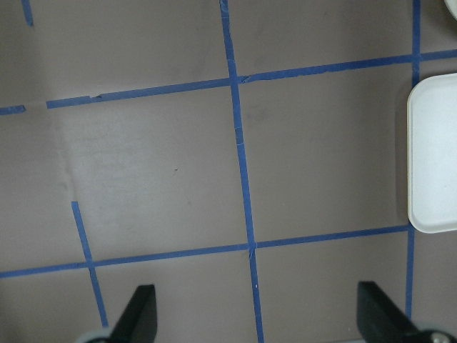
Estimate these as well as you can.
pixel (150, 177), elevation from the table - 0.0 centimeters
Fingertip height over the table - 31.5 centimeters
